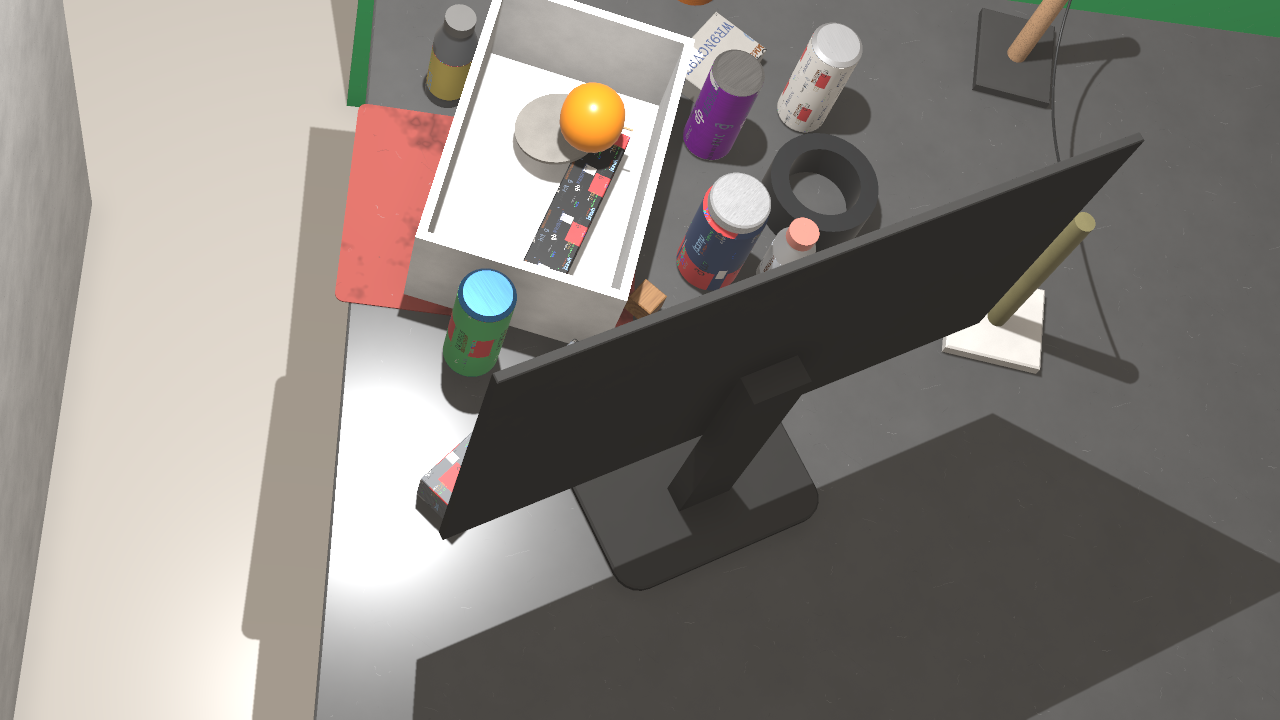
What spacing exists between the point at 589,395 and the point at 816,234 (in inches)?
19.52

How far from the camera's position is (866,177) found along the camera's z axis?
5.997 ft

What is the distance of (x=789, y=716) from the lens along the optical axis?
5.362 ft

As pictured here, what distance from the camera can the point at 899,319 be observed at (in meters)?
1.52

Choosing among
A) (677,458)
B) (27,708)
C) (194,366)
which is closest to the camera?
(677,458)

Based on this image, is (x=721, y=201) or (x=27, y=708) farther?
(x=27, y=708)

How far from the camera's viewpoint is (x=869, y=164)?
1835 millimetres

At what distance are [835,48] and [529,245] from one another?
14.23 inches

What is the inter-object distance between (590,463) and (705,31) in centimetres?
60.2

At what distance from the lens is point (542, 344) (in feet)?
5.68

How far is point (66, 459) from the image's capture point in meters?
2.35

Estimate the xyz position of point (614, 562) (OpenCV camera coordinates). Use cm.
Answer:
(-2.3, 18.6, 164.8)

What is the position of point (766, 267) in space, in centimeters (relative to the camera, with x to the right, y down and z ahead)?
(12.6, -9.2, 177.8)

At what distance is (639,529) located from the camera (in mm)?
1666

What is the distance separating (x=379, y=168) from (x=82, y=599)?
84.5 centimetres

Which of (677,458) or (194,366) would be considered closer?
(677,458)

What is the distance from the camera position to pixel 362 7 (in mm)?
2418
